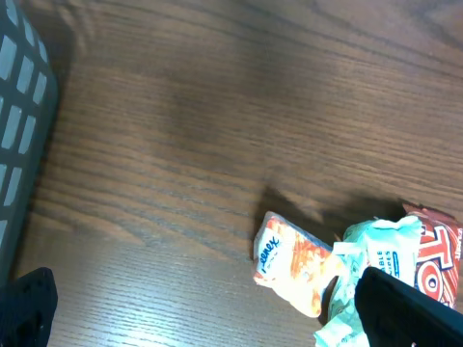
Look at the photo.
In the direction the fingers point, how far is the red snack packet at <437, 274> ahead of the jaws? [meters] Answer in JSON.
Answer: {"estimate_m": 0.110}
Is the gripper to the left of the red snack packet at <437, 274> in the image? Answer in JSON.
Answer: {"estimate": true}
